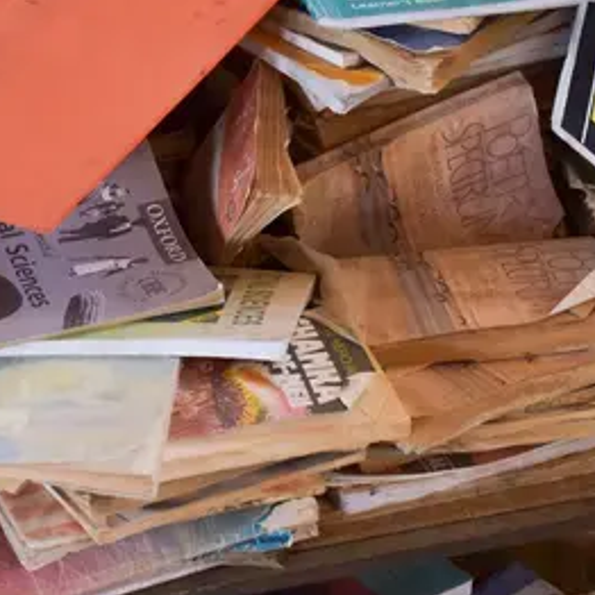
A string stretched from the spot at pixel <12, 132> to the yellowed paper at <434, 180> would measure 0.31 metres.
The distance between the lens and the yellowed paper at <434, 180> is 1.86 metres.
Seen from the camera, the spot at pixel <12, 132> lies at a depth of 1.71 metres.
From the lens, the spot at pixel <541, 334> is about 1.76 metres away.
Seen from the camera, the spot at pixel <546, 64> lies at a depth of 1.87 metres.
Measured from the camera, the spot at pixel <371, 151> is 1.84 metres away.
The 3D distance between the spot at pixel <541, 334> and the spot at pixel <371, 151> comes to 0.18 metres.
